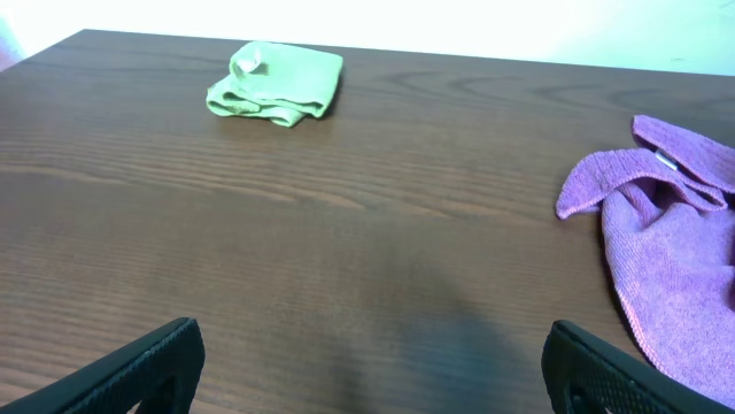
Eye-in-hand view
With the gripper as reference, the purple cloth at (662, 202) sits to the right.
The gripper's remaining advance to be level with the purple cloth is 23 cm.
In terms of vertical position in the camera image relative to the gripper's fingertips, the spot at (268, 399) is further down.
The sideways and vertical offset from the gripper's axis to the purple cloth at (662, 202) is 26 cm to the right and 7 cm down.
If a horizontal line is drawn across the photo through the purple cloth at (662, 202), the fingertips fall below it.
